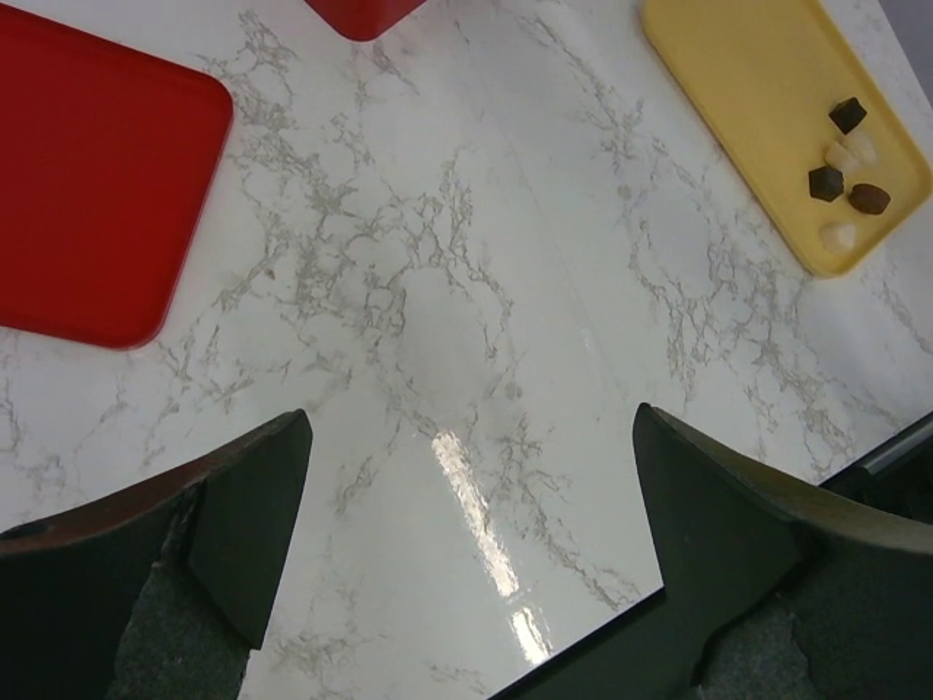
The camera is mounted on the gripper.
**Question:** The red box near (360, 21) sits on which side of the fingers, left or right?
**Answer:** Left for the red box near (360, 21).

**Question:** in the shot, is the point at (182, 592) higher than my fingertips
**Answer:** No.

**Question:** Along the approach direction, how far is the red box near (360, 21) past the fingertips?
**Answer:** 34.9 cm ahead.

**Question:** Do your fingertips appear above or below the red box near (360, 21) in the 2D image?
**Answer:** The fingertips appear below the red box near (360, 21) in the 2D image.

